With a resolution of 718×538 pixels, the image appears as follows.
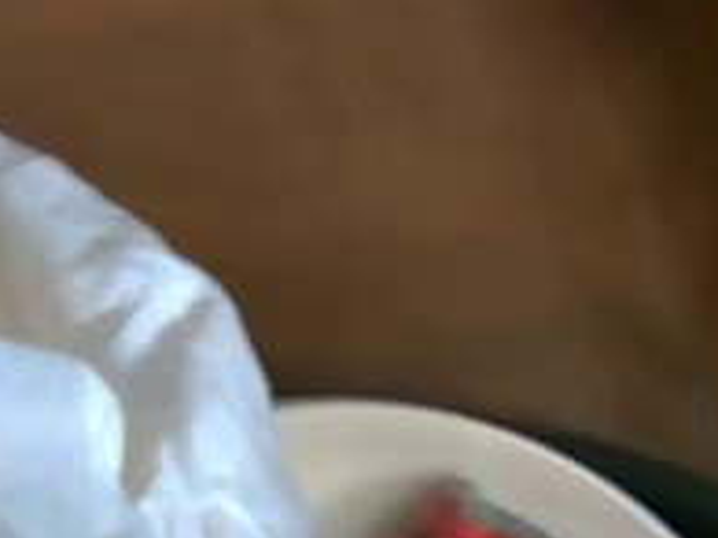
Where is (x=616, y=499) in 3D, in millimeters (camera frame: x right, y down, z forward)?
(55, 51, 274)

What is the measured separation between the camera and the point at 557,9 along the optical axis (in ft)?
1.204

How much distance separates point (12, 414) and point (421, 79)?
26.8 centimetres

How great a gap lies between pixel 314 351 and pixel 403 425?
0.057 m

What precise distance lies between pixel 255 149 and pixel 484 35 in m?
0.074

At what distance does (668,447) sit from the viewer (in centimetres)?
33.7

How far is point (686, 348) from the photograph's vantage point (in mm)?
346

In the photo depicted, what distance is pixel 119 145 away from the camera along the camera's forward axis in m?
0.326

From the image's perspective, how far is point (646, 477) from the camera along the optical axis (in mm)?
308

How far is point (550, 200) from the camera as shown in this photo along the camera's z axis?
350 millimetres

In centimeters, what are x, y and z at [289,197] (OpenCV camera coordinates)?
(-2.0, -1.9, 33.3)

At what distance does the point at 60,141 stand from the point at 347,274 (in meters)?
0.086

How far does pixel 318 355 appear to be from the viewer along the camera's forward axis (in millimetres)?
322

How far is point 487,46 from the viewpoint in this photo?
35.9 centimetres

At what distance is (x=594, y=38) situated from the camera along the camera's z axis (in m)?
0.367

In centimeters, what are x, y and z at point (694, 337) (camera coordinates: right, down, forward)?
(8.8, 2.0, 34.8)
